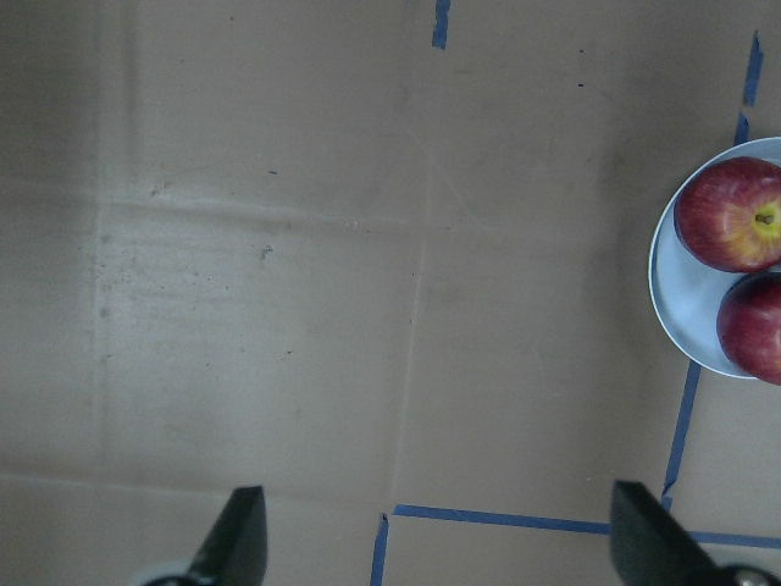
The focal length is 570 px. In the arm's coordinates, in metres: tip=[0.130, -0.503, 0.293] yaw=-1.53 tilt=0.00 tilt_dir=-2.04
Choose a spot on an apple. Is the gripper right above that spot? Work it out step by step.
Apple: pixel (727, 208)
Spot straight below the gripper: (407, 323)
Gap right in the picture ≈ 0.211 m
Gap up in the picture ≈ 0.084 m
Picture right, in the arm's axes = (cos(yaw), sin(yaw)) = (cos(-1.53), sin(-1.53)) = (0.041, -0.999)
Picture up, in the arm's axes = (-sin(yaw), cos(yaw)) = (0.999, 0.041)
Move = gap right × picture right + gap up × picture up = 0.211 × (0.041, -0.999) + 0.084 × (0.999, 0.041) = (0.093, -0.207) m
Goal = tip + move = (0.130, -0.503) + (0.093, -0.207) = (0.223, -0.710) m
Length of the move = √(0.093² + (-0.207)²) = 0.227 m
Lined up (within 0.02 m)? 0.227 ≥ 0.02, so no
